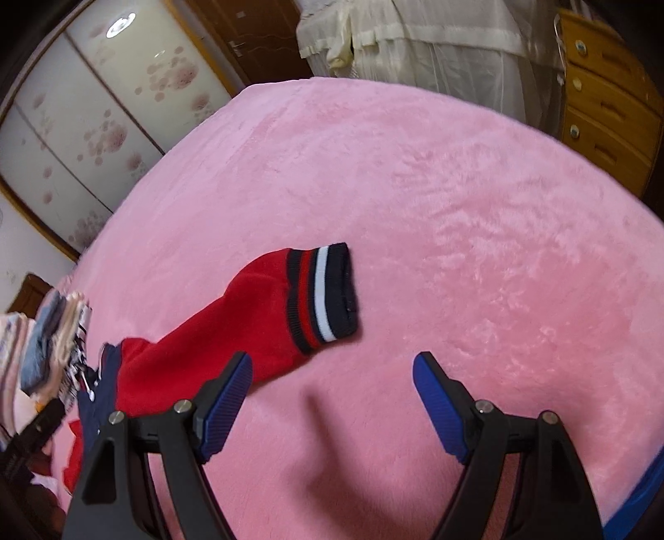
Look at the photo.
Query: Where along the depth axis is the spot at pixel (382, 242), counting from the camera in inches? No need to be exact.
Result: 7 in
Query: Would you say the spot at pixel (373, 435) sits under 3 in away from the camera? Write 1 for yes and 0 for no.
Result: 0
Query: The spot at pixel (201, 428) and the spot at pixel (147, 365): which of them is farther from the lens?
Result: The spot at pixel (147, 365)
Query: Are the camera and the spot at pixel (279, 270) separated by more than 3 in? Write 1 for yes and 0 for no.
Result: 1
